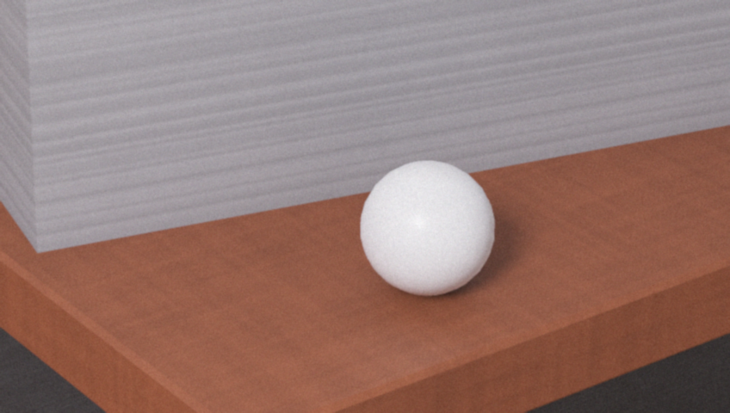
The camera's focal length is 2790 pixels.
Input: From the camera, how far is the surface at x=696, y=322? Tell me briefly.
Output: In camera coordinates, the surface at x=696, y=322 has a depth of 919 mm.
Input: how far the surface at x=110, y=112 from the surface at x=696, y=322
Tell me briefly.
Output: Straight-line distance, the surface at x=110, y=112 to the surface at x=696, y=322: 205 mm.
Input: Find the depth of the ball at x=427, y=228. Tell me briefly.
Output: The range from the camera to the ball at x=427, y=228 is 867 mm.
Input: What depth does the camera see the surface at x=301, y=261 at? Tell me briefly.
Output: Relative to the camera, the surface at x=301, y=261 sits at a depth of 913 mm.
